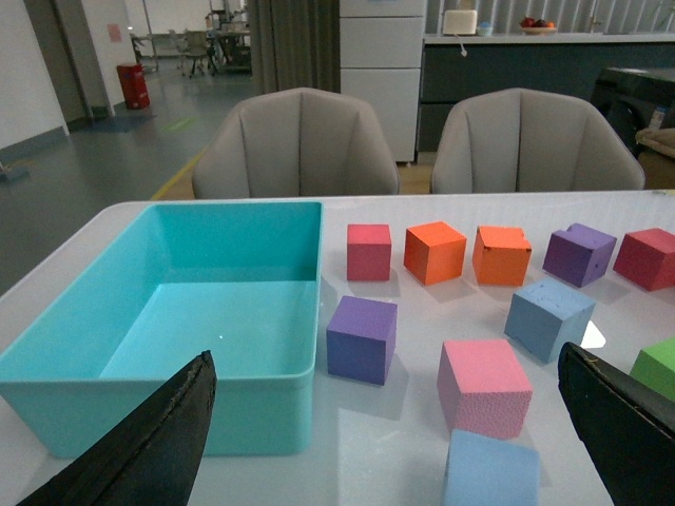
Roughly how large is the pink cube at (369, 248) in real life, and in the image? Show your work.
True size ≈ 7.7 cm
Endpoints: (369, 225), (369, 280)
Size in pixels = 280 - 225 = 55 px
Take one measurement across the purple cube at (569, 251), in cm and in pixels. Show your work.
True size ≈ 8.3 cm
Endpoints: (549, 244), (607, 265)
Size in pixels = sqrt((607 - 549)^2 + (265 - 244)^2) = 62 px
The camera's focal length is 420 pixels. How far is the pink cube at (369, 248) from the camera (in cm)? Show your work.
Distance from the camera = focal length * true size / size in pixels = 420 * 7.7 / 55 = 58.8 cm
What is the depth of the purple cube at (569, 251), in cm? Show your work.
Distance from the camera = focal length * true size / size in pixels = 420 * 8.3 / 62 = 56.2 cm
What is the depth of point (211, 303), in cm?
54.1
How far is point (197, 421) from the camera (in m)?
0.089
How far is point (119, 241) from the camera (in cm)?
48.3
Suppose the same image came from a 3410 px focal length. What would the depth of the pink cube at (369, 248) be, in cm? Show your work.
Distance from the camera = focal length * true size / size in pixels = 3410 * 7.7 / 55 = 477.4 cm
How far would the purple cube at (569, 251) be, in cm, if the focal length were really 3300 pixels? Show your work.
Distance from the camera = focal length * true size / size in pixels = 3300 * 8.3 / 62 = 441.8 cm
